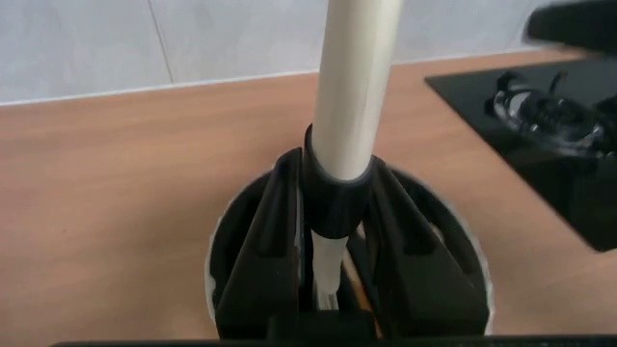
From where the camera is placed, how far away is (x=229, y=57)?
1.997ft

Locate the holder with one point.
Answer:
(220, 280)

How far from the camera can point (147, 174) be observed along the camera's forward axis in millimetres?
430

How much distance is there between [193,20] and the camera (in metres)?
0.543

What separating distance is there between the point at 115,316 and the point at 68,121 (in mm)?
340

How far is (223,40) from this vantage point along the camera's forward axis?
0.581m

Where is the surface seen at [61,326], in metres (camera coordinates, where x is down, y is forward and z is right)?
(0.144, 0.297, -0.241)

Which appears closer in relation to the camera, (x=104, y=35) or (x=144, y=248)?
(x=144, y=248)

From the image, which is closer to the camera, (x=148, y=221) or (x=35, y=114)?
(x=148, y=221)

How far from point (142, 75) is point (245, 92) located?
199 mm

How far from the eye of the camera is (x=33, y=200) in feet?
1.258

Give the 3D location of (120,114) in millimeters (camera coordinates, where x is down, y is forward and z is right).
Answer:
(-105, 507, -310)

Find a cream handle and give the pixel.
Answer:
(352, 87)

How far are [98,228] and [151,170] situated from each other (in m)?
0.104

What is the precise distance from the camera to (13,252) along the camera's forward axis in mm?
340

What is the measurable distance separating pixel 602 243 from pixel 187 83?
724 mm

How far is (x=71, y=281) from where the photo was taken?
325mm

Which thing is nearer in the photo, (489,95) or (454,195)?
(454,195)

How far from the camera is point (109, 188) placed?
0.409 metres
